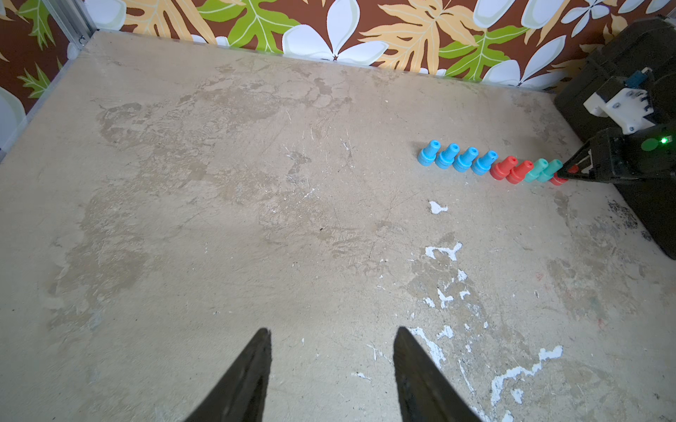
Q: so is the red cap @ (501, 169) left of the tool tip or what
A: no
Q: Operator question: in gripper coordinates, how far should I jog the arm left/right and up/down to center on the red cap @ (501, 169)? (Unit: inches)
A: right: 11.2 inches / down: 1.6 inches
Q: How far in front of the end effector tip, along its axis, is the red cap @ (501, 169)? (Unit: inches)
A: roughly 12.9 inches
